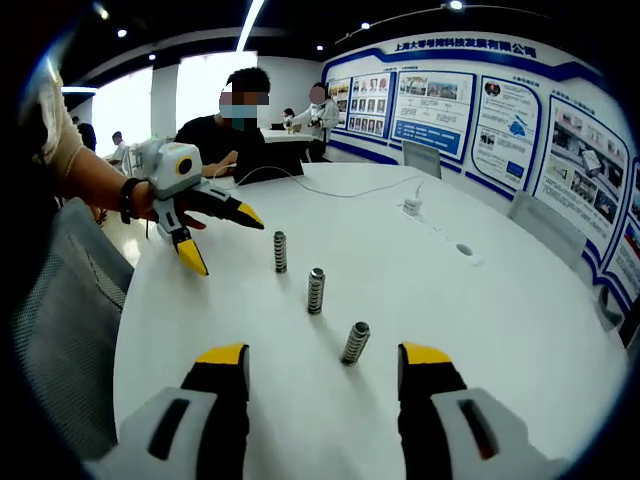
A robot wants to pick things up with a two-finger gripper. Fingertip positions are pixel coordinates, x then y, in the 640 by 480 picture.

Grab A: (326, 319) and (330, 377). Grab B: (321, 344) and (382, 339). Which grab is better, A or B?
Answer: B

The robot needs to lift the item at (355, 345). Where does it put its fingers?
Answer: [[331, 356], [375, 338]]

